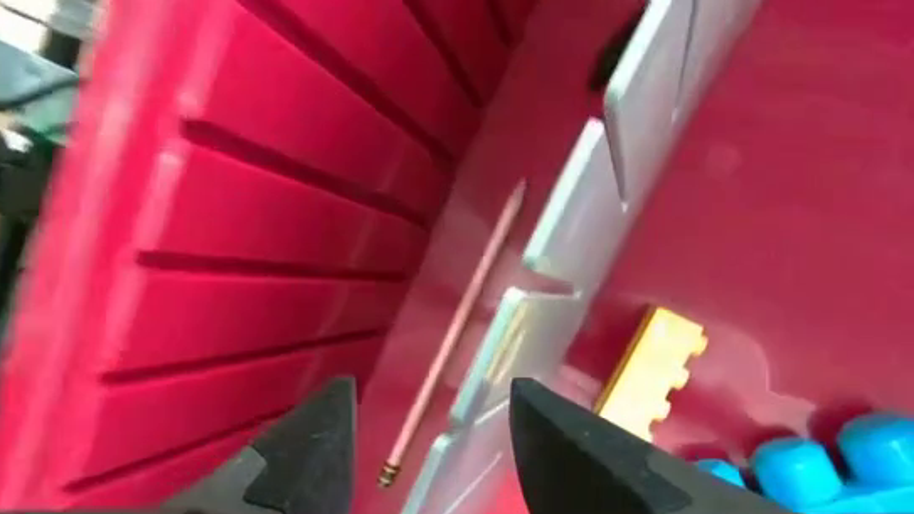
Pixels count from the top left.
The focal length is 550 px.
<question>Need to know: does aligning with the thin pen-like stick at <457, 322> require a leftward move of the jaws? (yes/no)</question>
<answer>No</answer>
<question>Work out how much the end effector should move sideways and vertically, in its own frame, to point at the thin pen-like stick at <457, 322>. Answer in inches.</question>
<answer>1.1in to the right / 2.4in down</answer>
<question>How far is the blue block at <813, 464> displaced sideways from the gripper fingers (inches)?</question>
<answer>6.5in to the right</answer>
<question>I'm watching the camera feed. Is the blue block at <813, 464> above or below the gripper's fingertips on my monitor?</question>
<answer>Below</answer>
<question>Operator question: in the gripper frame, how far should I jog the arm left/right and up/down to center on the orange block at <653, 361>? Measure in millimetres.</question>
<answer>108mm to the right / 53mm down</answer>
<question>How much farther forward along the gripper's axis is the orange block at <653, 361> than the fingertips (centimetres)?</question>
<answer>12.0cm</answer>
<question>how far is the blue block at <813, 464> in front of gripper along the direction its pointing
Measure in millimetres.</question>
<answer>90mm</answer>
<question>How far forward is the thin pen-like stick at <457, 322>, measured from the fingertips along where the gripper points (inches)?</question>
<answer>7.2in</answer>
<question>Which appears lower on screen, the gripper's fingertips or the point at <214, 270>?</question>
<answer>The gripper's fingertips</answer>
